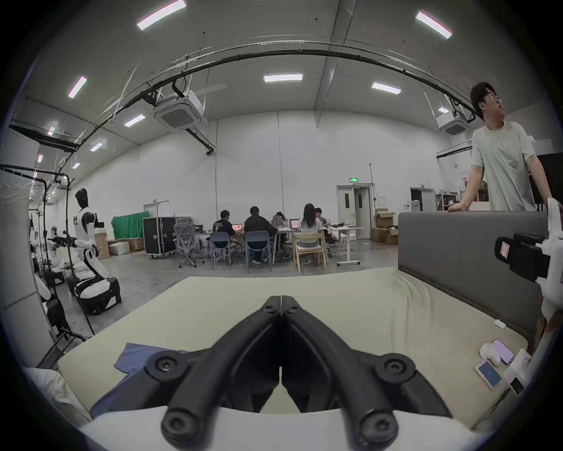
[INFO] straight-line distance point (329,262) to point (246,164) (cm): 473
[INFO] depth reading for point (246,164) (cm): 605
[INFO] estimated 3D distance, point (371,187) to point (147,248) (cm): 841
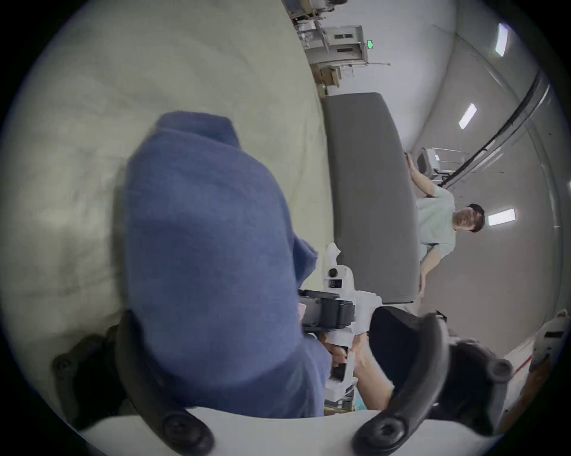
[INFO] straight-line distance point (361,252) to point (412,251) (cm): 29
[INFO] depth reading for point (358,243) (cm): 86
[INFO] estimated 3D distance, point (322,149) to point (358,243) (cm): 52
